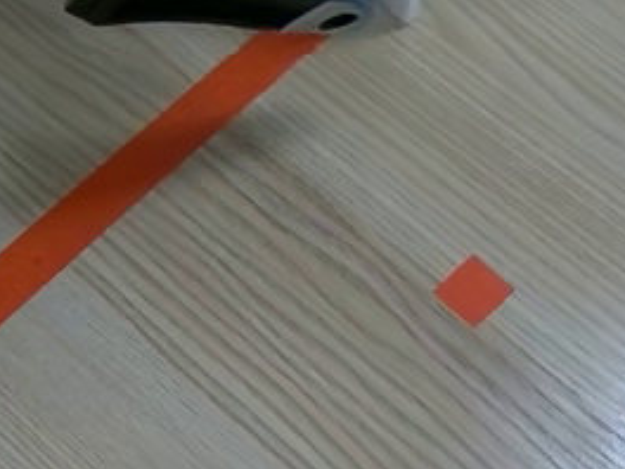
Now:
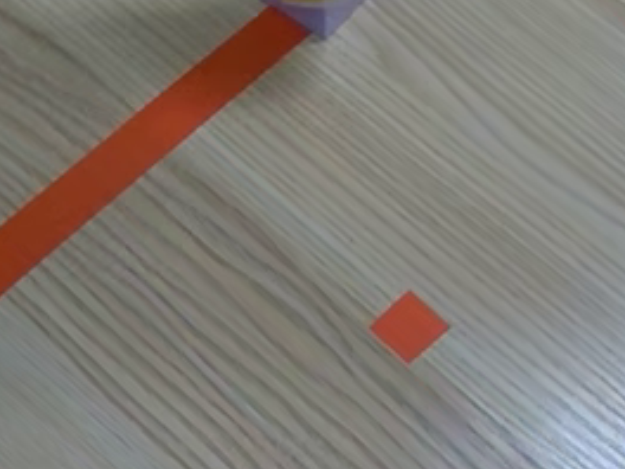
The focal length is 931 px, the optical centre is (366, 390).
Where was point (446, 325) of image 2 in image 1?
[510, 288]
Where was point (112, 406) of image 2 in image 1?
[178, 373]
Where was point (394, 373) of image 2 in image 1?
[459, 337]
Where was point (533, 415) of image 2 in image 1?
[602, 377]
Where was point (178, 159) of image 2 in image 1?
[237, 129]
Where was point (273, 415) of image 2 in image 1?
[338, 380]
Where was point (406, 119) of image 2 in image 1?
[464, 84]
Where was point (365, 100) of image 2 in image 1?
[423, 66]
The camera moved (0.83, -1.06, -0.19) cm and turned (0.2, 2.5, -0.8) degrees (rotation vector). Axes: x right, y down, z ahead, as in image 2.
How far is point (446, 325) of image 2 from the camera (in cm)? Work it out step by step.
In image 1: (510, 288)
Lens distortion: small
Without the rotation = (510, 288) rotated by (-0.2, -2.5, 0.8) degrees = (470, 294)
Disparity in y = 294 - 325 = -31 px
Pixels from centre = 294 - 390 = -96 px
Depth = (focal length · move down - pixels from centre · move ahead) / disparity = (931 · (-1.06) - (-96) · (-0.19)) / (-31) = (-986.86 - 18.24) / (-31) = -1005.1 / (-31) = 32.4 cm
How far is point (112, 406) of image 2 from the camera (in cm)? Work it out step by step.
In image 1: (178, 373)
Lens distortion: small
Without the rotation = (178, 373) rotated by (-0.2, -2.5, 0.8) degrees = (136, 373)
Disparity in y = 373 - 406 = -33 px
Pixels from centre = 373 - 390 = -17 px
Depth = (focal length · move down - pixels from centre · move ahead) / disparity = (931 · (-1.06) - (-17) · (-0.19)) / (-33) = (-986.86 - 3.23) / (-33) = -990.09 / (-33) = 30.0 cm
